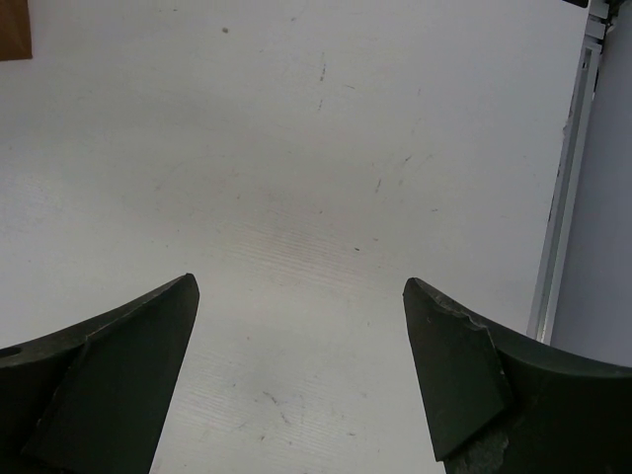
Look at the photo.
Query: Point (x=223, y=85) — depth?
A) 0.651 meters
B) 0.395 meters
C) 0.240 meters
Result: B)
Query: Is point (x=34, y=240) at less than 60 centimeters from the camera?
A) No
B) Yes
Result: B)
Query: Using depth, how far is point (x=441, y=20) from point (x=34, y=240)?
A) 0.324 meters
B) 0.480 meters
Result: B)
